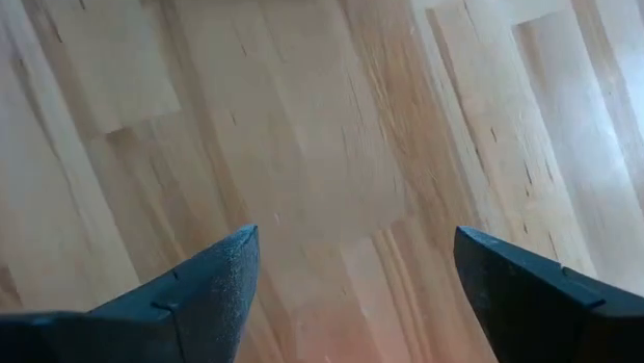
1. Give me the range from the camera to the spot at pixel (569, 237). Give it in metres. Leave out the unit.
0.192
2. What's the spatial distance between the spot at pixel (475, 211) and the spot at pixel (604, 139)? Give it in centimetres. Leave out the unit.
9.6
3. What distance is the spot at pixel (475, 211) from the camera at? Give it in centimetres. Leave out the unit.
18.1
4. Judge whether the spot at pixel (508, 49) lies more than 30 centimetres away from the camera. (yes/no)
No.
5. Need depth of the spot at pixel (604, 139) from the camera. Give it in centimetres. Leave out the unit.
19.7
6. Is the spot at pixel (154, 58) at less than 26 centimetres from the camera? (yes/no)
Yes.
